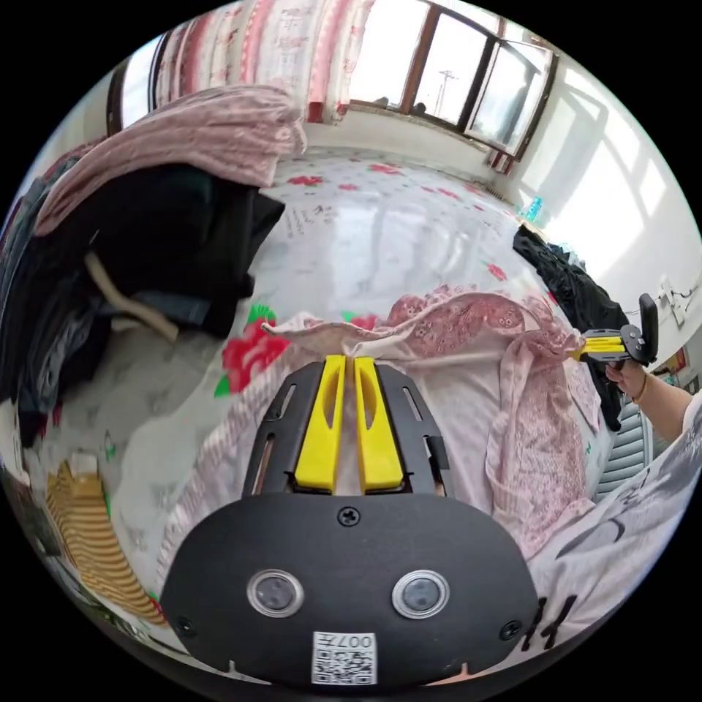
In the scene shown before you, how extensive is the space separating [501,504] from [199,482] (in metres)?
0.433

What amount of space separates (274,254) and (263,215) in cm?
8.8

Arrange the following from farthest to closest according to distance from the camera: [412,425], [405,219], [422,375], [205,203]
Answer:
[405,219] > [422,375] > [205,203] > [412,425]

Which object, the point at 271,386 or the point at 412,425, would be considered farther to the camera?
the point at 271,386

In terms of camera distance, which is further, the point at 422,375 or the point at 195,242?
the point at 422,375

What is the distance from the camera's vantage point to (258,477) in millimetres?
60

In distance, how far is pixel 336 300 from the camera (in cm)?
34.8

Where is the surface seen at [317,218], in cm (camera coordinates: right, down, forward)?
(-10.2, -38.4, 48.5)

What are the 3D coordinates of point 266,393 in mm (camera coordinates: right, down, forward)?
(-116, 47, 253)

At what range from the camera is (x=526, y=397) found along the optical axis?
11.81 inches

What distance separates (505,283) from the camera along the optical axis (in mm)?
484

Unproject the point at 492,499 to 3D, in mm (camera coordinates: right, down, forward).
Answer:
(206, 211, 222)

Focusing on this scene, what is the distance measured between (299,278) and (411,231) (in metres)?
0.375

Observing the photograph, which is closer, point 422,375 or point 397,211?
point 422,375

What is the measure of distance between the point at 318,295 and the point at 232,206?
0.672 ft

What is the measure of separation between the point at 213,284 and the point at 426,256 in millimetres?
463

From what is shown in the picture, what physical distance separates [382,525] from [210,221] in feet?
1.085

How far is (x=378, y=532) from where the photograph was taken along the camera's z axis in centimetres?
4.2

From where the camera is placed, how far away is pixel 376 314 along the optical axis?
0.344 meters

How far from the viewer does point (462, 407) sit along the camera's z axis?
0.925 feet

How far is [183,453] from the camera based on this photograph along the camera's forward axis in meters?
0.203

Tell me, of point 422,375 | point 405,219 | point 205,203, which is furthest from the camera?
point 405,219

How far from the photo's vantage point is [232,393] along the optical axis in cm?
25.4
